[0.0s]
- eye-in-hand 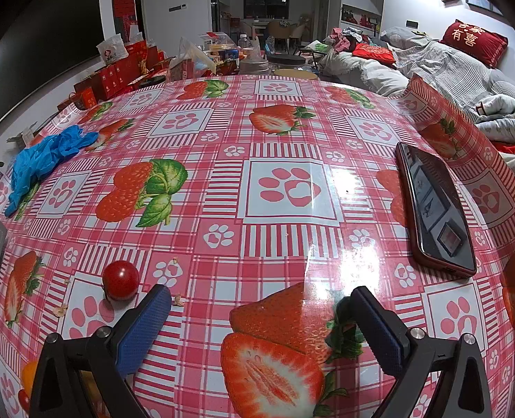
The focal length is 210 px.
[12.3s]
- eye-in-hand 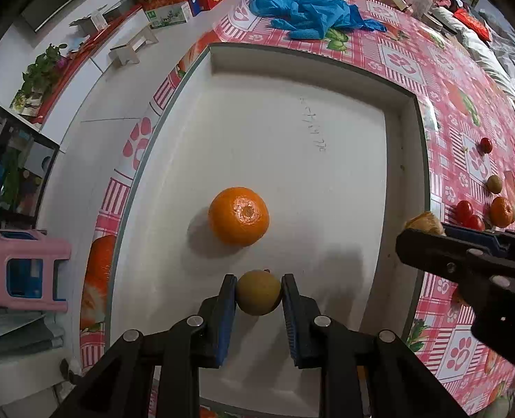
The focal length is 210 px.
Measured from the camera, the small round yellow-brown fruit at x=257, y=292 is 10.2 centimeters away.
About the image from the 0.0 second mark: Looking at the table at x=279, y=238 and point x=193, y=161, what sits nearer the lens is the table at x=279, y=238.
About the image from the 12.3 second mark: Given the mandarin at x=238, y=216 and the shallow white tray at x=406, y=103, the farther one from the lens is the shallow white tray.
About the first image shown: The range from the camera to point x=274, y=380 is 8.0 centimeters.
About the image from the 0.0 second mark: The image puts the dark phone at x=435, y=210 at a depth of 13.9 centimeters.
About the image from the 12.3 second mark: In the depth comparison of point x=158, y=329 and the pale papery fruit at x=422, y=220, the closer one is the pale papery fruit at x=422, y=220.
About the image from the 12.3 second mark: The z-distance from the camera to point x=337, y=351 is 5.6 centimeters.
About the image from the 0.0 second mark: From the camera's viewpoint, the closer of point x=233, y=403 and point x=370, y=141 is point x=233, y=403.
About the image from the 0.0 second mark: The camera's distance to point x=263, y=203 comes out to 15.5 centimeters.
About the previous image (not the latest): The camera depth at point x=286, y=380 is 8.0 centimeters.
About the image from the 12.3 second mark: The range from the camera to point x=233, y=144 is 17.0 centimeters.
